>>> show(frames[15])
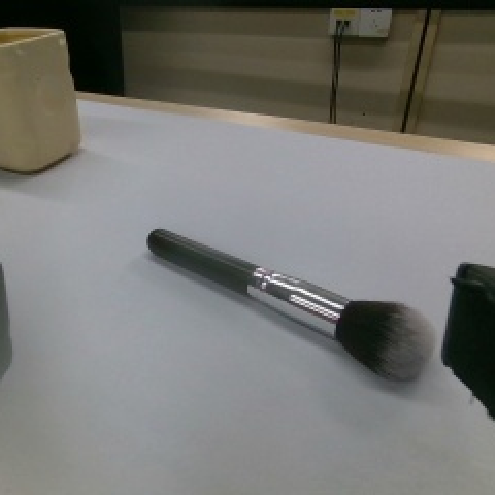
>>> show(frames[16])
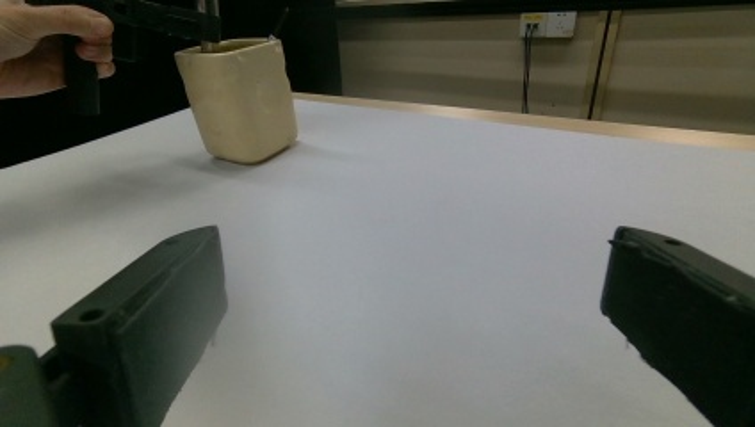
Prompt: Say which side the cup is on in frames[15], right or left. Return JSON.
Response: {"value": "left"}

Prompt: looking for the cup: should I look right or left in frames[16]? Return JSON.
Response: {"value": "left"}

